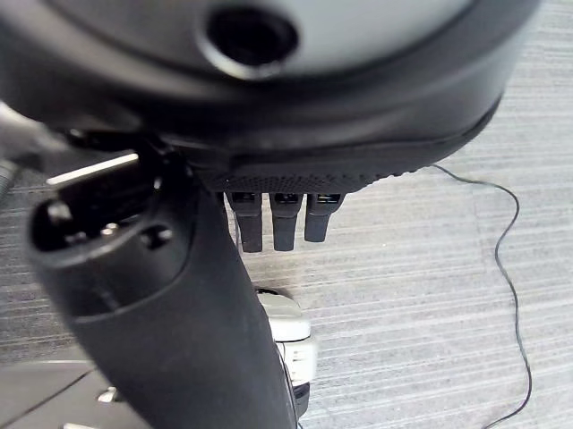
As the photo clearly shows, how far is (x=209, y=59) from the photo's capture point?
0.044 m

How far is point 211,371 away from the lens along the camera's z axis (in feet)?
0.219

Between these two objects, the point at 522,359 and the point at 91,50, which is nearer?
the point at 91,50

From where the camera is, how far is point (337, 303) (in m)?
0.654

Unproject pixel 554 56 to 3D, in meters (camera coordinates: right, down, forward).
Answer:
(0.747, -0.466, 0.731)

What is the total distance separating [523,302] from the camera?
2.245 feet

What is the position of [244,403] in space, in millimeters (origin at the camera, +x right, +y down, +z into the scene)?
(-11, 51, 77)

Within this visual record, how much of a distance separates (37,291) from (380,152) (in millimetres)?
785

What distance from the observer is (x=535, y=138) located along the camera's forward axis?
0.711 m

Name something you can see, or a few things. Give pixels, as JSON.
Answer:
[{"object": "carpeted floor", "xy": [430, 269]}]

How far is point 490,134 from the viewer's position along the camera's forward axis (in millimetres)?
704

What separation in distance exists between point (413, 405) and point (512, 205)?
0.559 metres

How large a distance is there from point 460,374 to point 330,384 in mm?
321

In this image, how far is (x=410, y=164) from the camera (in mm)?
70

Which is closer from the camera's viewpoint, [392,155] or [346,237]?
[392,155]

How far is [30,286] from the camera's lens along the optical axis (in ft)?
1.933

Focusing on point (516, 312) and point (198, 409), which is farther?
point (516, 312)

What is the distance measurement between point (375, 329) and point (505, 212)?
17.74 inches
